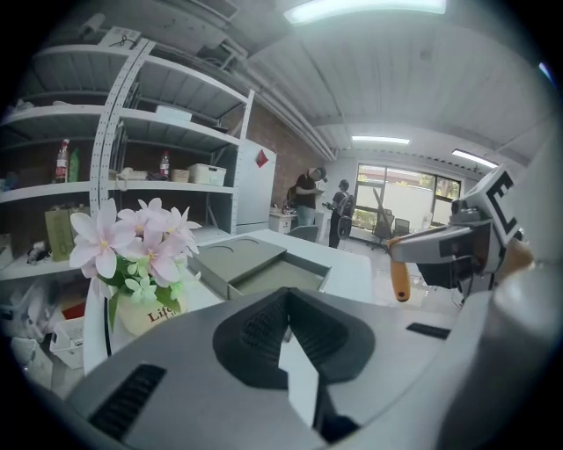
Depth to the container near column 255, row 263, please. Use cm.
30.7
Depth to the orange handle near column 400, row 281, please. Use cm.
13.5
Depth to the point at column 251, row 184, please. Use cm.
129.9
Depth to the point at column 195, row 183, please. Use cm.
84.7
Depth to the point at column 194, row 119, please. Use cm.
107.5
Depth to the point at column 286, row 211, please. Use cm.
210.6
